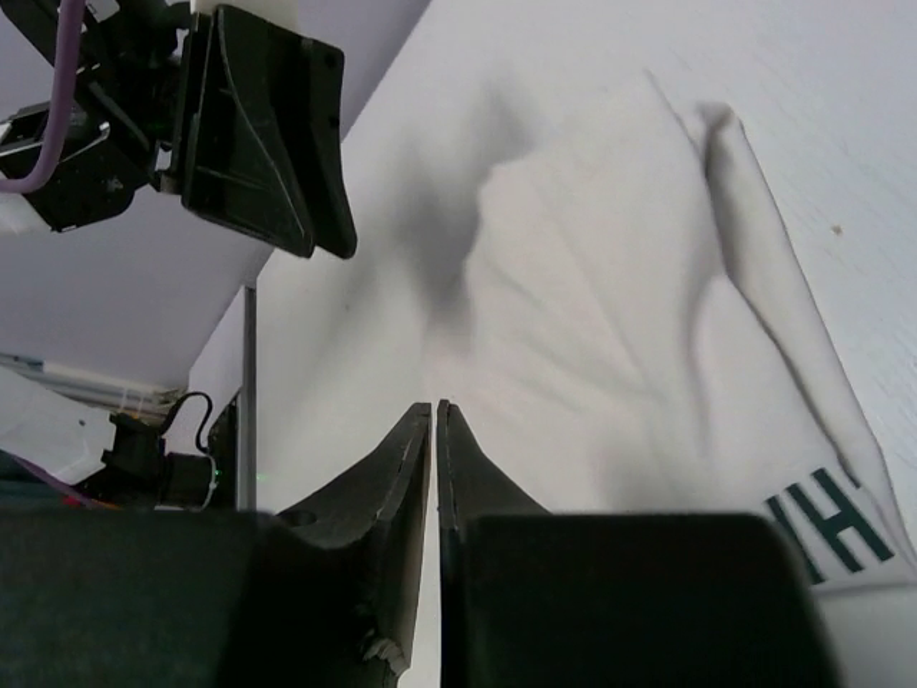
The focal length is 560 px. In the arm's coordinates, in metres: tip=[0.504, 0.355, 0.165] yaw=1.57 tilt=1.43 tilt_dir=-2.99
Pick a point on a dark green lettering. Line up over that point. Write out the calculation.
Dark green lettering: at (838, 529)
Spot straight below the gripper: (644, 482)
Error right in the picture: about 0.058 m
Error up in the picture: about -0.024 m
Picture right, in the arm's axes = (cos(yaw), sin(yaw)) = (cos(1.57), sin(1.57)) = (0.001, 1.000)
Picture up, in the arm's axes = (-sin(yaw), cos(yaw)) = (-1.000, 0.001)
Move = error right * picture right + error up * picture up = 0.058 * (0.001, 1.000) + (-0.024) * (-1.000, 0.001) = (0.024, 0.058) m
New position = tip + move = (0.504, 0.355) + (0.024, 0.058) = (0.528, 0.413) m
Distance to move = sqrt(0.024^2 + 0.058^2) = 0.063 m
Lined up before the move (within 0.02 m)? 0.063 >= 0.02, so no
